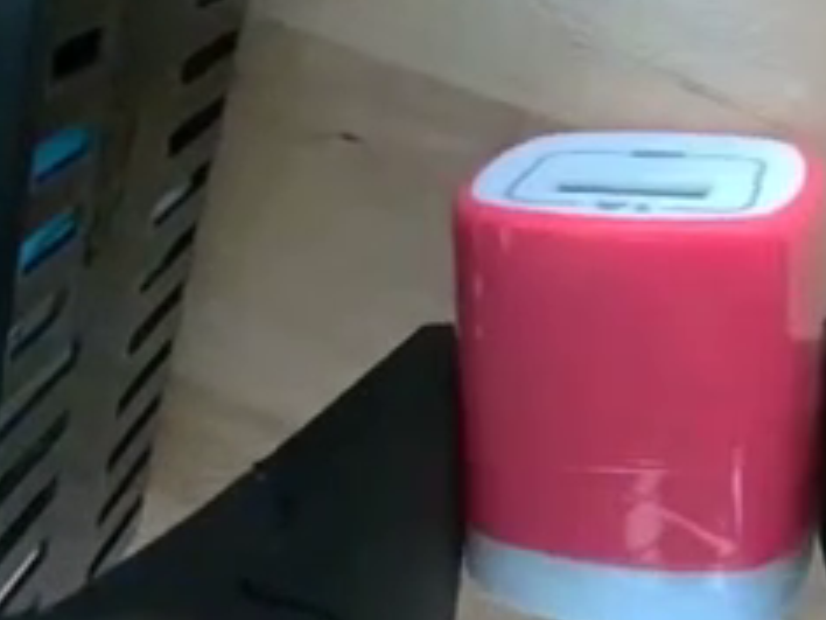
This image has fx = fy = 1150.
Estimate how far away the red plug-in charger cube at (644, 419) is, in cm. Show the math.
Real size ≈ 2.9 cm
Endpoints: (463, 416), (820, 422)
Apparent size = √((820 − 463)² + (422 − 416)²) = 357 px
Distance = focal length × real size / apparent size = 1150 × 2.9 / 357 = 9.3 cm
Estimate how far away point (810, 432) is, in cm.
9.2
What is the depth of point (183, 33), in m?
0.095
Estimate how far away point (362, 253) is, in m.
0.121
